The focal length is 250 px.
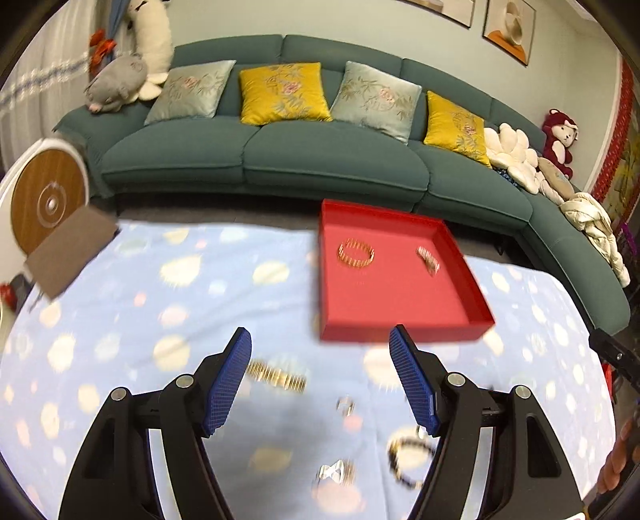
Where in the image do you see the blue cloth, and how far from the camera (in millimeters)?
(120, 320), 239 millimeters

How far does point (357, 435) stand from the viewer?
8.12 inches

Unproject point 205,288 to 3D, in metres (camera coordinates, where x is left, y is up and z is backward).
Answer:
(0.154, -0.026, -0.304)

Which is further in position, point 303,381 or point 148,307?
point 148,307

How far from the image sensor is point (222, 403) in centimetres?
7.4

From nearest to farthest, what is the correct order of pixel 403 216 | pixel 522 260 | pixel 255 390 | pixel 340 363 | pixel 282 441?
pixel 282 441
pixel 255 390
pixel 340 363
pixel 403 216
pixel 522 260

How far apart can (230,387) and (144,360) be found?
218 mm

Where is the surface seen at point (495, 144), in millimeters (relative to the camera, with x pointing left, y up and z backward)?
(-1059, 758, -1089)

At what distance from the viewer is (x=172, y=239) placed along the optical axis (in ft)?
1.146

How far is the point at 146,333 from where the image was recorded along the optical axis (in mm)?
237

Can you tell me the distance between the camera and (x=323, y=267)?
12.05 inches

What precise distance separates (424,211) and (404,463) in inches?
37.51

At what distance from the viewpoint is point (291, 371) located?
24.8 centimetres

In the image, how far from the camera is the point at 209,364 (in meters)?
0.083

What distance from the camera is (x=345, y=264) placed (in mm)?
375

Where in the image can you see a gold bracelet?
(356, 253)

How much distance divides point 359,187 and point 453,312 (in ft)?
2.037

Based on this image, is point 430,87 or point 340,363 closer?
point 340,363

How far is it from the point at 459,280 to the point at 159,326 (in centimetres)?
44.4

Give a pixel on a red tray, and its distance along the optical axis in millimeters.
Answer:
[399, 303], 338 millimeters
